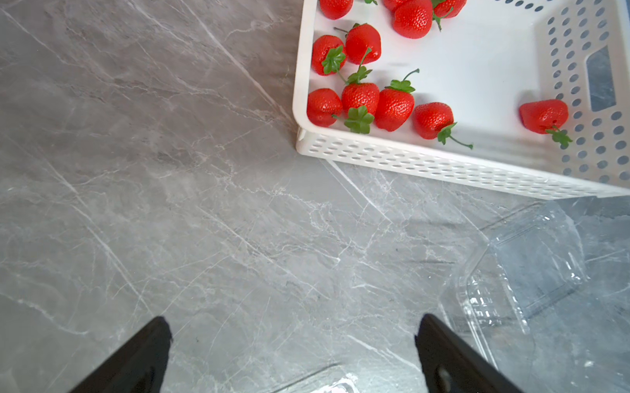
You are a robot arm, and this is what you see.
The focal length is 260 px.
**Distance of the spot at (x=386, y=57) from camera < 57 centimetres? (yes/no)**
Yes

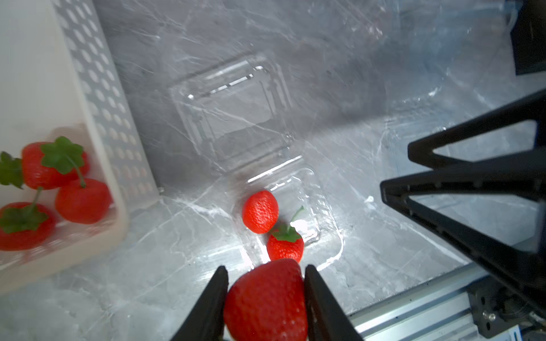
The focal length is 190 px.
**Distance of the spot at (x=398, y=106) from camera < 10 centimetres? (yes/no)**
No

